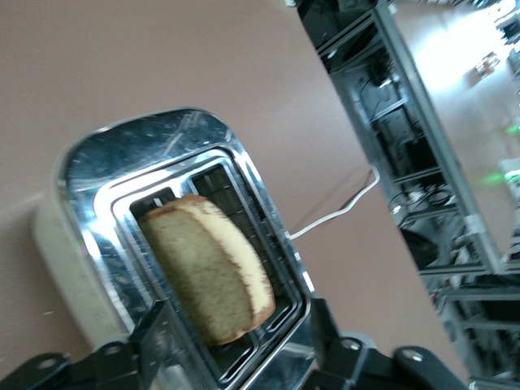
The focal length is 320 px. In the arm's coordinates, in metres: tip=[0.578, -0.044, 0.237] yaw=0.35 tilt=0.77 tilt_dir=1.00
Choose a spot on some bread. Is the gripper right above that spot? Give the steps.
Bread: pixel (209, 275)
Going straight down, the gripper lands at: (191, 309)
Gap right in the image ≈ 0.001 m
Gap up in the image ≈ 0.020 m
Image right, in the arm's axes = (cos(yaw), sin(yaw)) = (cos(0.35), sin(0.35)) = (0.939, 0.343)
Image up, in the arm's axes = (-sin(yaw), cos(yaw)) = (-0.343, 0.939)
Move = gap right × image right + gap up × image up = 0.001 × (0.939, 0.343) + 0.020 × (-0.343, 0.939) = (-0.006, 0.019) m
Goal = tip + move = (0.578, -0.044) + (-0.006, 0.019) = (0.572, -0.025) m
Length of the move = √((-0.006)² + 0.019²) = 0.01992 m
Lined up (within 0.02 m)? 0.01992 < 0.02, so yes
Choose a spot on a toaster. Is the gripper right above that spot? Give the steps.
Toaster: pixel (122, 162)
Going straight down, the gripper lands at: (191, 309)
Gap right in the image ≈ -0.053 m
Gap up in the image ≈ 0.093 m
Image right, in the arm's axes = (cos(yaw), sin(yaw)) = (cos(0.35), sin(0.35)) = (0.939, 0.343)
Image up, in the arm's axes = (-sin(yaw), cos(yaw)) = (-0.343, 0.939)
Move = gap right × image right + gap up × image up = -0.053 × (0.939, 0.343) + 0.093 × (-0.343, 0.939) = (-0.082, 0.069) m
Goal = tip + move = (0.578, -0.044) + (-0.082, 0.069) = (0.496, 0.025) m
Length of the move = √((-0.082)² + 0.069²) = 0.107 m
Lined up (within 0.02 m)? 0.107 ≥ 0.02, so no
